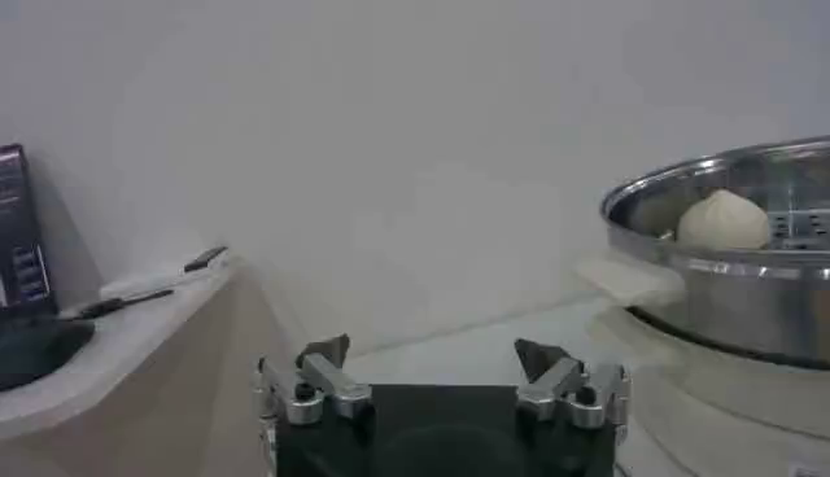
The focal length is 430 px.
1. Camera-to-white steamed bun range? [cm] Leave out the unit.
39.5
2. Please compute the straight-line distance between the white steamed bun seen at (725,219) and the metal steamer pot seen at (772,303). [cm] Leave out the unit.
17.2
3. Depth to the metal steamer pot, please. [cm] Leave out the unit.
25.2
